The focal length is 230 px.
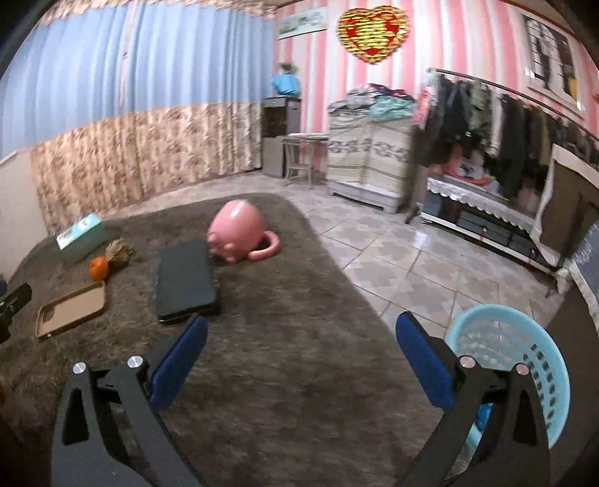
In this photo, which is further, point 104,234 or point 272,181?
point 272,181

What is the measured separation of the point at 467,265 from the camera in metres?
1.250

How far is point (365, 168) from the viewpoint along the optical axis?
185.9 cm

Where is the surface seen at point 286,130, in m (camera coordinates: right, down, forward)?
(-0.168, -1.359, 2.487)

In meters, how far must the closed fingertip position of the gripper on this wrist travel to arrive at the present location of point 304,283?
0.159

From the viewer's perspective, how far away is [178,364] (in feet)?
0.240

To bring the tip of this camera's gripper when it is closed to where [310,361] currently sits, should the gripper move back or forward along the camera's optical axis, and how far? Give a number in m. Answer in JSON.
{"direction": "forward", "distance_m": 0.061}

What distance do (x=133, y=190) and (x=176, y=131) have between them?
0.765 m

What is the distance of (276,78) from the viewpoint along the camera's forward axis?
2.268 m

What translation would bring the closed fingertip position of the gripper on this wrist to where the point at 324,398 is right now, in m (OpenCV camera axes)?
(0.019, 0.089, 0.030)

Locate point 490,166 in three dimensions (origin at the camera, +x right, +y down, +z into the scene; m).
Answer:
(1.630, -0.682, 1.385)

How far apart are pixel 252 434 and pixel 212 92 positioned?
2863mm

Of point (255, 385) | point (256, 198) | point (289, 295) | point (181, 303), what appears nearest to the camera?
point (255, 385)

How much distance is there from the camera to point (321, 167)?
8.288 feet

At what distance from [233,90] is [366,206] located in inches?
80.95

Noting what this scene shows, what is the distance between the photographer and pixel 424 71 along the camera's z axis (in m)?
1.477

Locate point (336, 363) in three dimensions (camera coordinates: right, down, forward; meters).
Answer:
(0.033, 0.106, 0.188)

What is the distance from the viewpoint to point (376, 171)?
5.925 ft

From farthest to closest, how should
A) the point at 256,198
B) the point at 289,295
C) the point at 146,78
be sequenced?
1. the point at 146,78
2. the point at 256,198
3. the point at 289,295

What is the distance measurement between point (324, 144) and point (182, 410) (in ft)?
8.428

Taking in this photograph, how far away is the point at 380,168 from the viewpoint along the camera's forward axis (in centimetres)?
176.9

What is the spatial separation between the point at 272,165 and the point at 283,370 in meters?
2.832

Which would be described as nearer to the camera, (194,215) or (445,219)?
(194,215)

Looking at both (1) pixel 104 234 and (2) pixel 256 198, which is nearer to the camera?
(1) pixel 104 234

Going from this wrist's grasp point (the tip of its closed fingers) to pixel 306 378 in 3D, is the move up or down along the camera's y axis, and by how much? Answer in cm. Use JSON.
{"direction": "down", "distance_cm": 7.7}

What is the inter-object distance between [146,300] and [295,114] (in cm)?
277.4

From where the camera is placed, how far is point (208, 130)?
226.8 centimetres
